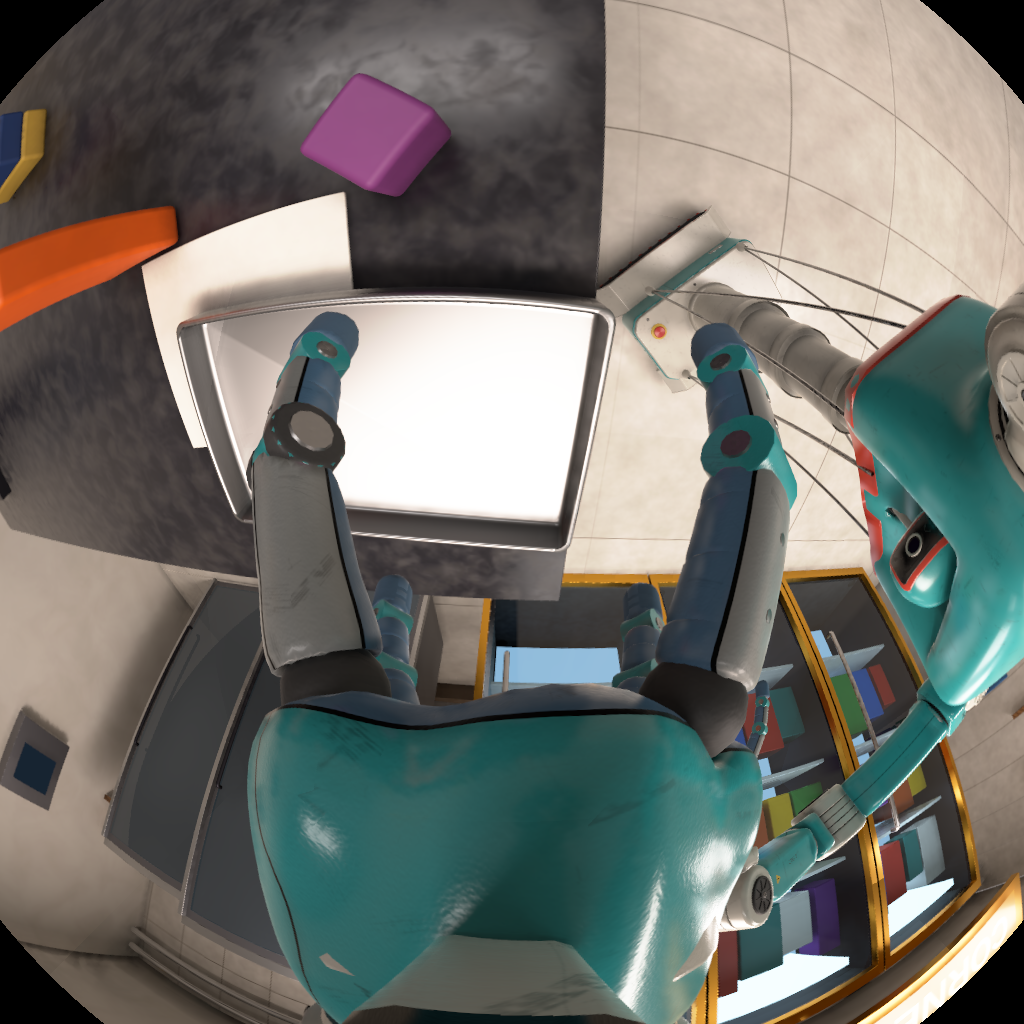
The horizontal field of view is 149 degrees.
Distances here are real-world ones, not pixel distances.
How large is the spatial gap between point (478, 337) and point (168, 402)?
0.45 meters

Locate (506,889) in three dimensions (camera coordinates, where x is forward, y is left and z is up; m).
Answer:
(0.021, 0.000, -0.029)

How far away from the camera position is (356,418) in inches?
15.80

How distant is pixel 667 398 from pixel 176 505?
1484 mm

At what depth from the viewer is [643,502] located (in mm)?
1659

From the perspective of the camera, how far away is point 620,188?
890 millimetres

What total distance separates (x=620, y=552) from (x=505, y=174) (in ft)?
5.78

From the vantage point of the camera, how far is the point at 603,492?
5.362ft

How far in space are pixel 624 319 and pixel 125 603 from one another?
134.10 inches

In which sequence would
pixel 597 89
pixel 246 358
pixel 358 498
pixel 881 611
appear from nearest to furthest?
1. pixel 597 89
2. pixel 246 358
3. pixel 358 498
4. pixel 881 611

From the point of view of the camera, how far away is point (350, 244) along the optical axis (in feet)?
0.95

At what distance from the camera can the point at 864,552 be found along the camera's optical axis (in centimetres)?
183.0

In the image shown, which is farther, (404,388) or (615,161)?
(615,161)

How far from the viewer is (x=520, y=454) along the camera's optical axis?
42.6 cm

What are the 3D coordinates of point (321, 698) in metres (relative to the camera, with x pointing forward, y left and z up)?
(0.038, 0.021, -0.021)

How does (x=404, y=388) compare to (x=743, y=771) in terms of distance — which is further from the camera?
(x=404, y=388)

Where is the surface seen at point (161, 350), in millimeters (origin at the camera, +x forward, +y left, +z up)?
(332, 448, 206)

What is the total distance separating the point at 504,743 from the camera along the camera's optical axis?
29 millimetres

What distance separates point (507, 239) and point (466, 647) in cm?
246.4

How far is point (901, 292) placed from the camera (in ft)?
2.89

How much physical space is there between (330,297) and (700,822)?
376 millimetres

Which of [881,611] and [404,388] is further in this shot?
[881,611]

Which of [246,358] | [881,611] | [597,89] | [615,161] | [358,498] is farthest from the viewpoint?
[881,611]
